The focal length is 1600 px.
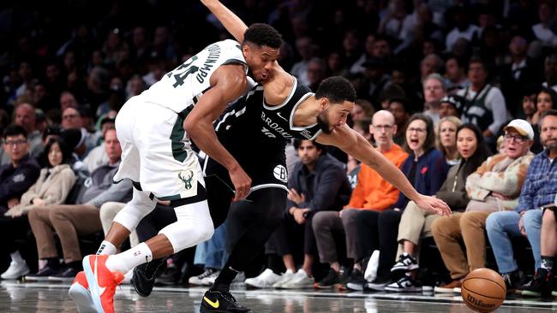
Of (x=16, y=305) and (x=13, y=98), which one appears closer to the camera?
(x=16, y=305)

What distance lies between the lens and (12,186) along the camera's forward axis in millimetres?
16735

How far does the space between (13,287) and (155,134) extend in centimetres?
521

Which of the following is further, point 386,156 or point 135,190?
point 386,156

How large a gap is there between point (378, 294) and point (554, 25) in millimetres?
6501

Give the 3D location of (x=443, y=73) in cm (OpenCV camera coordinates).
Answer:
(183, -92, 1783)

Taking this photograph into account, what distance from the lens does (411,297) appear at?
465 inches

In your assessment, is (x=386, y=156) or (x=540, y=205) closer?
(x=540, y=205)

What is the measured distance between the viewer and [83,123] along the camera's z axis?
19400 millimetres

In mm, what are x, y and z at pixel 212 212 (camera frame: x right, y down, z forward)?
(-409, 346, 9880)

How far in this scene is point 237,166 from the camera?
8.75 metres

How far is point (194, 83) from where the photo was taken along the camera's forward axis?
9000 mm

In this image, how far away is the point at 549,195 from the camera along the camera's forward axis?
39.3 ft

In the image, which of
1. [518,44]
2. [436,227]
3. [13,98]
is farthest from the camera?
[13,98]

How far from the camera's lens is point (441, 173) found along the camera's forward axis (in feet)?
44.4

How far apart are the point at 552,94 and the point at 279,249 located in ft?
9.07

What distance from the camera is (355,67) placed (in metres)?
19.5

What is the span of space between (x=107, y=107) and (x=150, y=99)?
508 inches

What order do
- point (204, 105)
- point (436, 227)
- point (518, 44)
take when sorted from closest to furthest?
point (204, 105) < point (436, 227) < point (518, 44)

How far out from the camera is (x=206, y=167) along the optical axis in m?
10.00

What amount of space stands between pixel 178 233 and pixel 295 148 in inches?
269

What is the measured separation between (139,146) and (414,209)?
14.7ft

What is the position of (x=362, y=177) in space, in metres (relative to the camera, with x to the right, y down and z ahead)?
(0.74, 0.18, 14.07)
